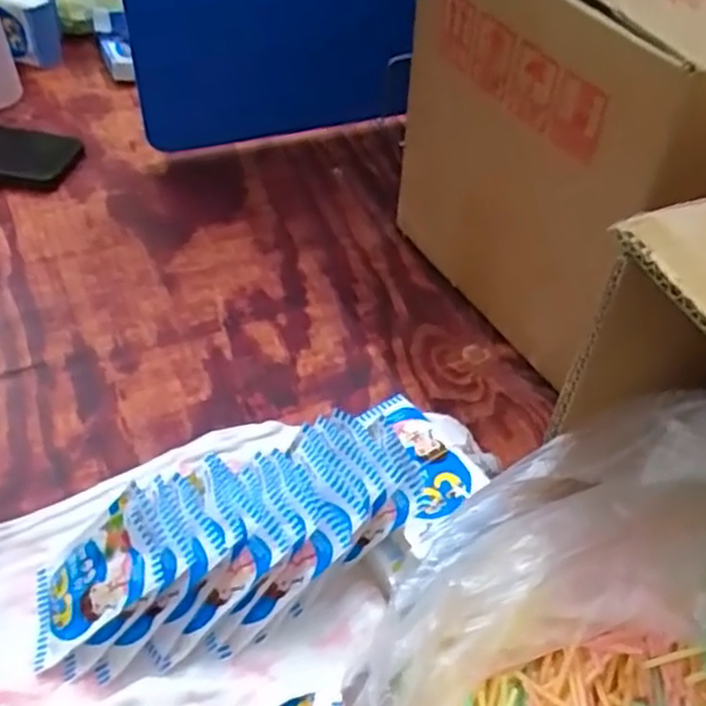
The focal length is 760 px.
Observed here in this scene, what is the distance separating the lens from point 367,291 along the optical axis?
25.68 inches

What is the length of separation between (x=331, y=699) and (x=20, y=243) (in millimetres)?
472

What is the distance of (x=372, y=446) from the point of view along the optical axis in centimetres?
44.0

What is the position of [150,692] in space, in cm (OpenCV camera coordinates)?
(-10.3, 17.5, 39.5)

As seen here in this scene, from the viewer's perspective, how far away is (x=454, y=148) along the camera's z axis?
586 mm

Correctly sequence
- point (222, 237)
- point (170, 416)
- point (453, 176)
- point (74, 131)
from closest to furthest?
point (170, 416)
point (453, 176)
point (222, 237)
point (74, 131)

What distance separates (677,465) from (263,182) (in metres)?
0.492

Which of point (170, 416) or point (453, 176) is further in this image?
point (453, 176)

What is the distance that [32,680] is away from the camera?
419 millimetres

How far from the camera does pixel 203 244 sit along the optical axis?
67.7 centimetres

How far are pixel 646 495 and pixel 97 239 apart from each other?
1.651 ft

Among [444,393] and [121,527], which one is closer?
[121,527]

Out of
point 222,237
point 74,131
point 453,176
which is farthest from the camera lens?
point 74,131

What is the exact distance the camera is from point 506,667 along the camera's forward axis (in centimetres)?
38.4

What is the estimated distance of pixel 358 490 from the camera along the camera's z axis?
430mm

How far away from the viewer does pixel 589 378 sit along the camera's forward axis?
356mm

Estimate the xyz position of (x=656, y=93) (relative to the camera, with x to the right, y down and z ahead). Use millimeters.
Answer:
(160, -136, 393)

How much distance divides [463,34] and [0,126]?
486 mm

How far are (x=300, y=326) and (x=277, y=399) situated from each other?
3.19 inches

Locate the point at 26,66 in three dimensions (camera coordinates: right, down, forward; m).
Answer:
(-0.341, -0.301, 0.853)

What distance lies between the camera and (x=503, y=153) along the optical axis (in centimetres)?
53.5

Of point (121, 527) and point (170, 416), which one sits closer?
point (121, 527)

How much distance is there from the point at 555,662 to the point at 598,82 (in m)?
0.324
